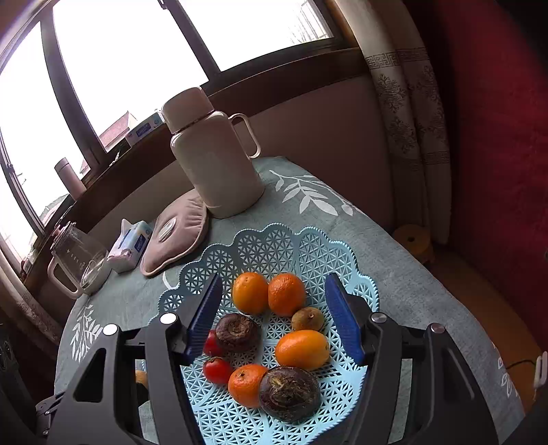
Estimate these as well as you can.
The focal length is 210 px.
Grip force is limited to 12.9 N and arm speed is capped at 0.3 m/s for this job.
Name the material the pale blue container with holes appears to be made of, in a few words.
Perforated plastic
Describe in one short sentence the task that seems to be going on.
The gripper seems to be reaching for the produce on the table.
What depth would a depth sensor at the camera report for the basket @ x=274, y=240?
223mm
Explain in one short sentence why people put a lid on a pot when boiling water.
A lid traps heat so the water boils faster.
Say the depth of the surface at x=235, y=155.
353mm
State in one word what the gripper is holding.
Nothing
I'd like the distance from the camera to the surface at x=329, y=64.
534mm
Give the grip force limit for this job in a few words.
12.9 N
